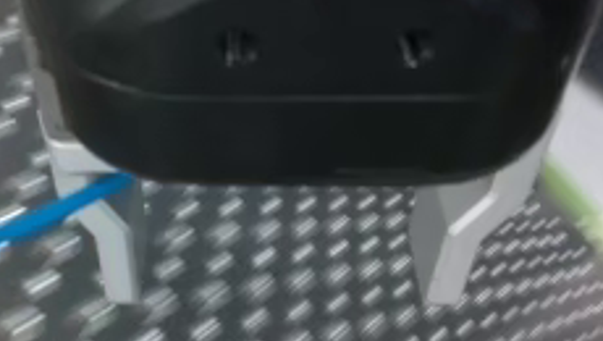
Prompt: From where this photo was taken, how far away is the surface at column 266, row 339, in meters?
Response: Roughly 0.21 m.

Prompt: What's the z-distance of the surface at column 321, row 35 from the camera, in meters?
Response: The camera is 0.08 m from the surface at column 321, row 35.

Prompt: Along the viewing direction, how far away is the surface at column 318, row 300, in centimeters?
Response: The camera is 24 cm from the surface at column 318, row 300.

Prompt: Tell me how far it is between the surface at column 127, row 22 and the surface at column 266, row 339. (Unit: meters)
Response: It's about 0.14 m.

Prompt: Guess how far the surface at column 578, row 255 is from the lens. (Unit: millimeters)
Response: 418 mm.

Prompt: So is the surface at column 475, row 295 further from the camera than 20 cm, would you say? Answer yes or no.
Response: yes

